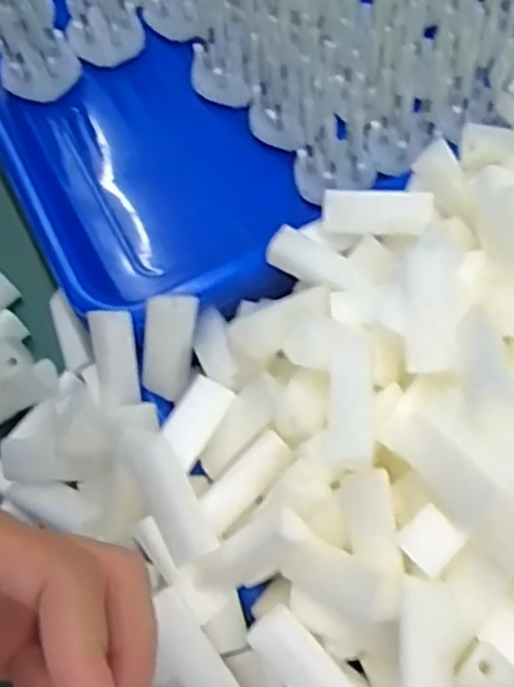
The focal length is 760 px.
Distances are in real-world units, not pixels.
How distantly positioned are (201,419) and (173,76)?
0.21m

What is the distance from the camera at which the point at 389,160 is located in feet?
1.26

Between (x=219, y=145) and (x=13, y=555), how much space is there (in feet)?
0.86

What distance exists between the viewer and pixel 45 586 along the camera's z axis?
7.67 inches

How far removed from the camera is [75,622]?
189mm

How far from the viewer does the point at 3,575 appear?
0.657 ft

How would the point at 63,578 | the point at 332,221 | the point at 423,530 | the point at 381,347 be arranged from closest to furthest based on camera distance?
the point at 63,578, the point at 423,530, the point at 381,347, the point at 332,221

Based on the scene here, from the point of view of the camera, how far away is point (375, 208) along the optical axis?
1.034 ft

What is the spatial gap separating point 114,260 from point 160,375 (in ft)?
0.21

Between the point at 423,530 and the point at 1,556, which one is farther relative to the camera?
the point at 423,530

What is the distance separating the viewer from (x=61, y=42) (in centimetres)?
40.9

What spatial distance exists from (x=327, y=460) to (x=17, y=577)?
11.3cm

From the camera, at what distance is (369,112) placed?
391 millimetres

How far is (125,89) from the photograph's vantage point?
42.2cm

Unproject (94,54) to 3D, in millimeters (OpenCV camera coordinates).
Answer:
(-86, -154, 426)

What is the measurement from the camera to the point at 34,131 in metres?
0.41

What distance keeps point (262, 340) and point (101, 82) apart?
209mm

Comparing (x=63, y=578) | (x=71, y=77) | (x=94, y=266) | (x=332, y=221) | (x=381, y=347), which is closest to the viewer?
(x=63, y=578)

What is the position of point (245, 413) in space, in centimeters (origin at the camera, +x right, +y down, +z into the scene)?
(-0.4, 2.8, 30.0)

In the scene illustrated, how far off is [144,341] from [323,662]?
15.4 centimetres

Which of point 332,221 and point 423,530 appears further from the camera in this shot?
point 332,221

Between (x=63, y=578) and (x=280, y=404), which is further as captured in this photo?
(x=280, y=404)

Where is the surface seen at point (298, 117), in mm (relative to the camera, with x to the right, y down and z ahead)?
(22, -115, 396)
